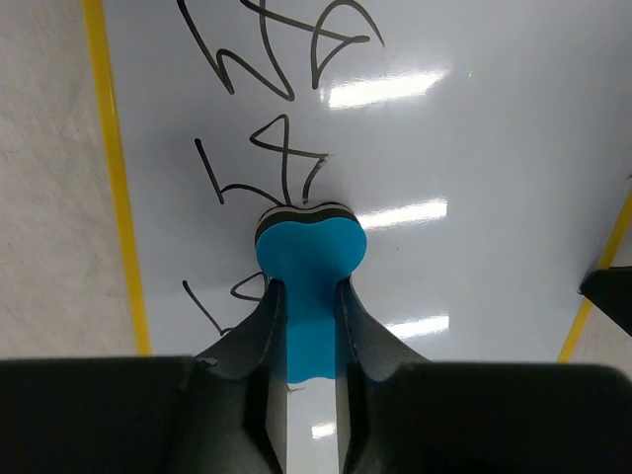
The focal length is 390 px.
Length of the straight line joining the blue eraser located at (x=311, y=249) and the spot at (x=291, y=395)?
0.095 m

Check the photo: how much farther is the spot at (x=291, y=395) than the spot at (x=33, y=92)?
0.065 m

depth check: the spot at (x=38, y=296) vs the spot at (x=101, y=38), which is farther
the spot at (x=38, y=296)

